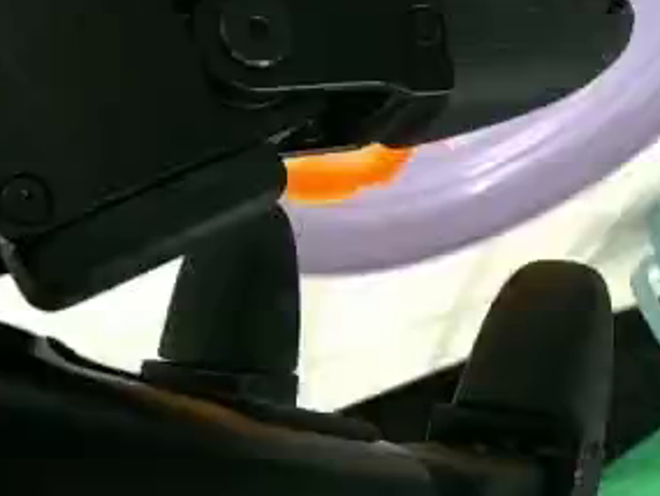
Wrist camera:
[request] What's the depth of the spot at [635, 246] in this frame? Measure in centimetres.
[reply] roughly 49.0 centimetres
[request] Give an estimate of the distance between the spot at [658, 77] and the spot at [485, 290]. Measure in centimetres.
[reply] roughly 17.7 centimetres
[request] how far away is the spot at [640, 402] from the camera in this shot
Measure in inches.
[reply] roughly 33.6 inches
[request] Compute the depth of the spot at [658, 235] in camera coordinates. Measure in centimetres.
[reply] roughly 45.4 centimetres
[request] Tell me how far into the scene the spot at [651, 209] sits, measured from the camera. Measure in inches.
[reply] roughly 18.0 inches
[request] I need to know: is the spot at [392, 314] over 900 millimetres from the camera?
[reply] no
